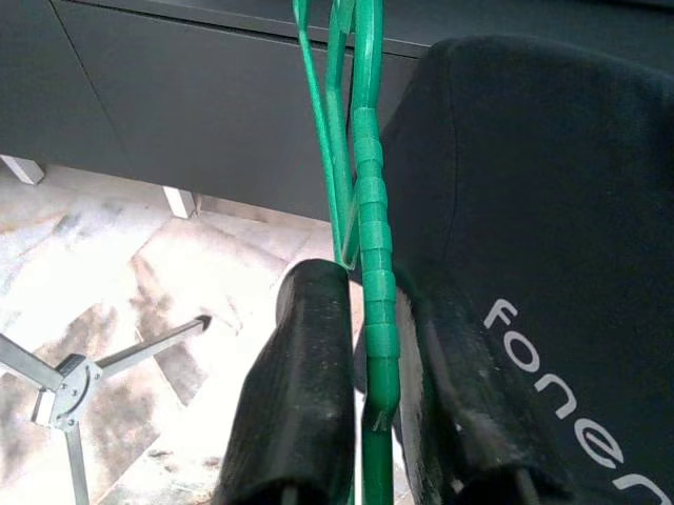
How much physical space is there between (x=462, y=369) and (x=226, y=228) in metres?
0.962

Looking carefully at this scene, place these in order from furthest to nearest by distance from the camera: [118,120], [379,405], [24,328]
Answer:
[24,328] > [118,120] > [379,405]

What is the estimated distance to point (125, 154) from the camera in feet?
2.373

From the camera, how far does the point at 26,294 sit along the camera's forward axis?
0.877 metres

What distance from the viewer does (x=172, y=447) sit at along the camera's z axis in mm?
737

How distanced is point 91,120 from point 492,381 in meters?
0.766

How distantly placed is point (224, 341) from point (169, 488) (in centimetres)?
26.2

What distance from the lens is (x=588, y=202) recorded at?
0.204 meters

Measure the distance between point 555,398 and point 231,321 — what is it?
27.45 inches

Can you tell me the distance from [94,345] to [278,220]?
453 millimetres

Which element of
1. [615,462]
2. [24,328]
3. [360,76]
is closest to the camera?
[360,76]

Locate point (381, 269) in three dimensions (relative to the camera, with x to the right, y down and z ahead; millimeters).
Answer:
(8, 3, 82)

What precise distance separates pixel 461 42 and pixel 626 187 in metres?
0.112

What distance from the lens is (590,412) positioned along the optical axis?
0.806 feet

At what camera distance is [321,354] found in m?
0.063

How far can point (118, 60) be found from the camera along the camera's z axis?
0.542 metres

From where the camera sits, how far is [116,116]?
0.643 metres

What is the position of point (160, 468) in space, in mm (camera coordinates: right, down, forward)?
(-305, 364, 719)

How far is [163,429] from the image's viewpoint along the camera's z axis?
75.2cm

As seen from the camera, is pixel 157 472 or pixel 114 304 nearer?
pixel 157 472

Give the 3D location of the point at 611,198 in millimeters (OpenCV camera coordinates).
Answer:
(122, -25, 194)

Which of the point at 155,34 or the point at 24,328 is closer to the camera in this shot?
the point at 155,34

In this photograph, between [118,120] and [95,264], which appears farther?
[95,264]
